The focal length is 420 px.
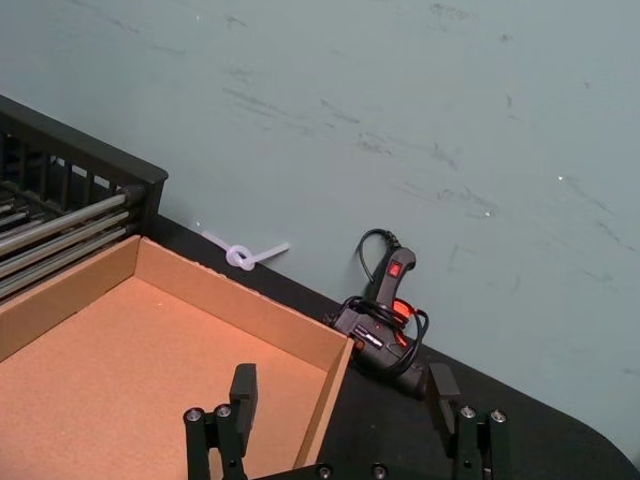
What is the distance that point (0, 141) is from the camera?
377mm

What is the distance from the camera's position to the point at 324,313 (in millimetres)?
416

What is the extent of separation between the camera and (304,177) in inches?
16.01

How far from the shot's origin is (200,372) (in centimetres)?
30.1

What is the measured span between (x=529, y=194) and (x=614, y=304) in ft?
0.40

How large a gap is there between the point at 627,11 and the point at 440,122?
0.465 feet

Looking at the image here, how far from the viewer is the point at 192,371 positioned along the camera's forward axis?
0.985 feet

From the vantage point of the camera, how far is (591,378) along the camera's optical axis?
0.39 m

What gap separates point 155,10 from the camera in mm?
402

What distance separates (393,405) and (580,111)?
0.27 meters

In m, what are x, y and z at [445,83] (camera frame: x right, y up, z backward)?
(0.101, 0.127, -0.341)

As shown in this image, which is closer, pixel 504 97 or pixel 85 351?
pixel 85 351

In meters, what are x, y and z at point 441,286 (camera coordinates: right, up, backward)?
(0.116, -0.044, -0.400)

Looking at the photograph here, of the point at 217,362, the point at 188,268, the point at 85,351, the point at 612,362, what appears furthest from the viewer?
the point at 612,362

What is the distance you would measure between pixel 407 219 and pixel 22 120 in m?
0.34

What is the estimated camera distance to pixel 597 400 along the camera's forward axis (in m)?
0.39

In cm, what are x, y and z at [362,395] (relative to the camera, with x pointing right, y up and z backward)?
(3.4, -12.5, -33.6)

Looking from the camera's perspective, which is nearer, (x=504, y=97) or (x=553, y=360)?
(x=504, y=97)

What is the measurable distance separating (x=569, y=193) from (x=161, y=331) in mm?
341

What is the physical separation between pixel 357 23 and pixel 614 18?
0.19 m

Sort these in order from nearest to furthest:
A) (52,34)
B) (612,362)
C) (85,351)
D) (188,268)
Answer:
(85,351)
(188,268)
(612,362)
(52,34)

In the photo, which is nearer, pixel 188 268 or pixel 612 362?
pixel 188 268

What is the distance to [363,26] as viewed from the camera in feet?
1.14
